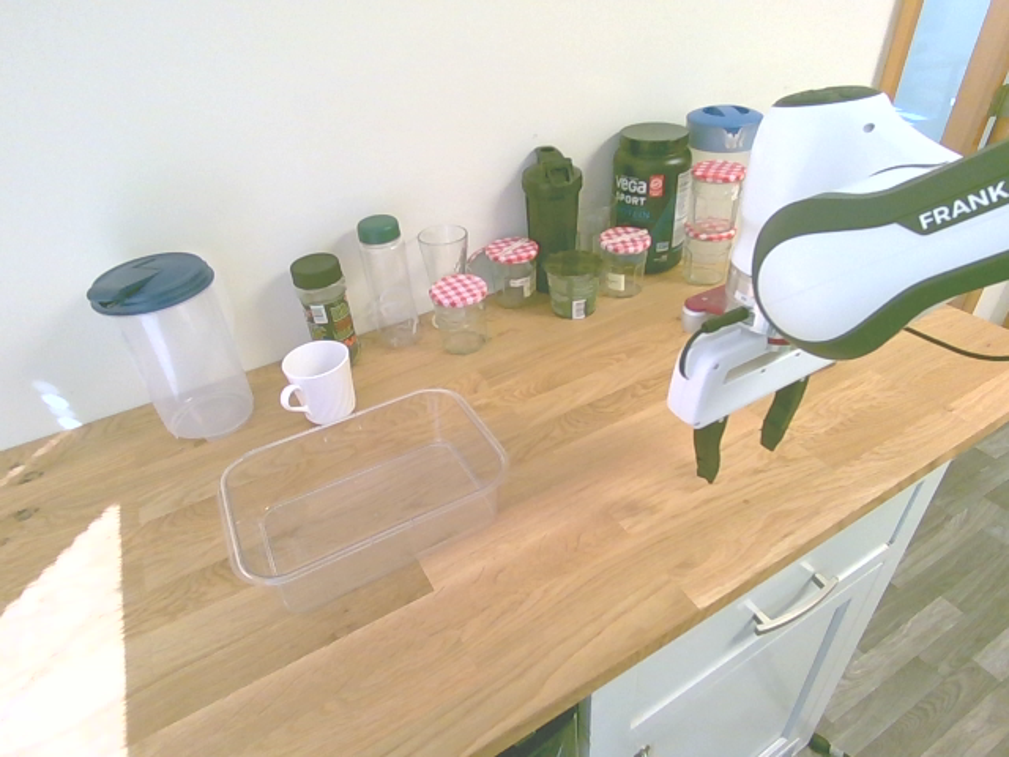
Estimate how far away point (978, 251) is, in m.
0.30
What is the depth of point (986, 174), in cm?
28.6
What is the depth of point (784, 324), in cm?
38.2
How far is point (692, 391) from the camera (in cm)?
51.0
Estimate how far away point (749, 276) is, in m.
0.49
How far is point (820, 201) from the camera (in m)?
0.35
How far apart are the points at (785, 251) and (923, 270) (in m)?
0.07
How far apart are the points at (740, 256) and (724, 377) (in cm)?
9.9
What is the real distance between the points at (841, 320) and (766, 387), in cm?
21.0
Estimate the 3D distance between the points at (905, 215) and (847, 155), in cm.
12.4
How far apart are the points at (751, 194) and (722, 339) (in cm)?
11.3
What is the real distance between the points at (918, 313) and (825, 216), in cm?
7.1
